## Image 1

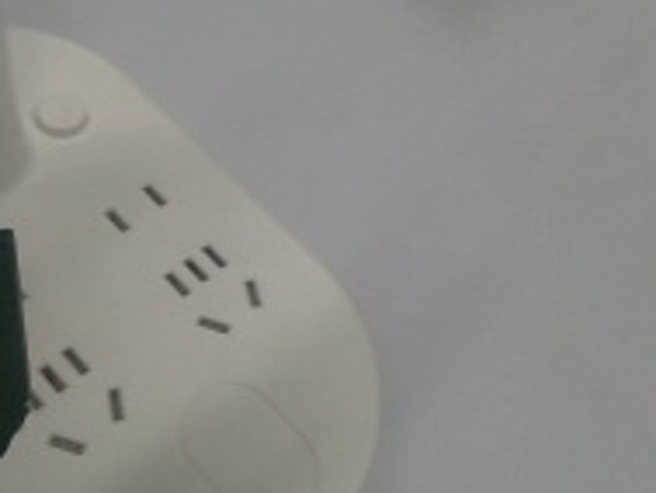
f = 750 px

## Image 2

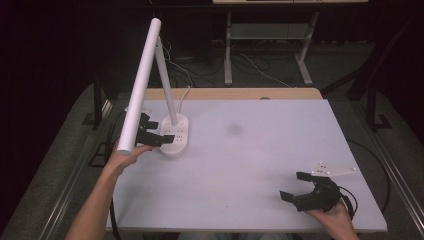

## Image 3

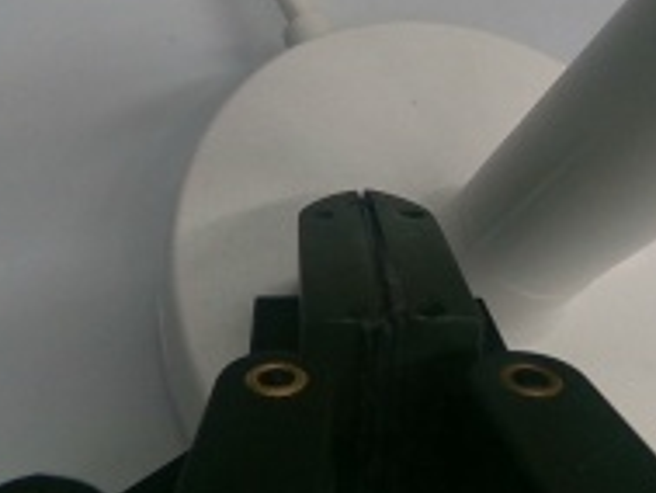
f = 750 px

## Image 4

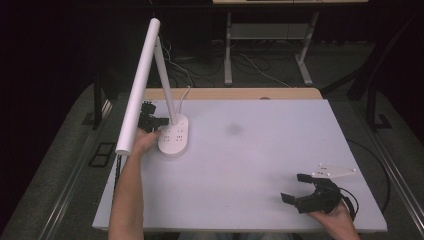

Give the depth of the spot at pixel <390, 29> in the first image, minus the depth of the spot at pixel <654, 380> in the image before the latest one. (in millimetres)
176

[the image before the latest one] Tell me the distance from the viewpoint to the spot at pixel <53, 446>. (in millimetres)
123

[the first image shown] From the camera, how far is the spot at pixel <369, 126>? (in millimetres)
271

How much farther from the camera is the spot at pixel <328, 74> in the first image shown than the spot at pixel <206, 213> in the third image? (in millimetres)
164

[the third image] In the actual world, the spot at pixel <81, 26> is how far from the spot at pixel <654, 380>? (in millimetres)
129

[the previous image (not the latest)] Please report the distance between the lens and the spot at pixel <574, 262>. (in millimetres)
99

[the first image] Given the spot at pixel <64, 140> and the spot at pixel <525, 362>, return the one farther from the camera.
spot at pixel <525, 362>

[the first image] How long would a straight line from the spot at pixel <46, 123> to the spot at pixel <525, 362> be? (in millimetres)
159

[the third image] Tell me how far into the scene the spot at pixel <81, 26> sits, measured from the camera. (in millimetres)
156

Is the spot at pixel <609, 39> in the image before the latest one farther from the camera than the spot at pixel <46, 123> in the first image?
no

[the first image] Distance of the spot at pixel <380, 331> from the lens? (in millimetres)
232

